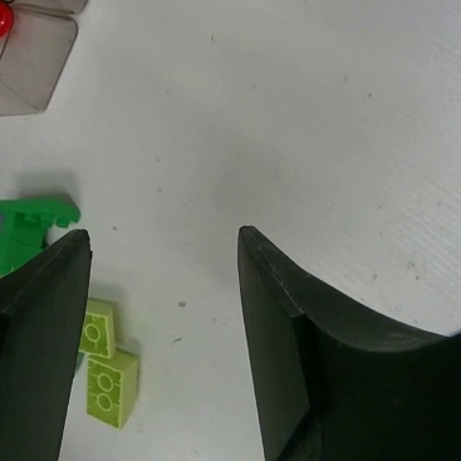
(1) What's the distance from the claw tips to the small green brick at (x=112, y=378), in centimetres? Return JSON.
Solution: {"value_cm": 23.5}
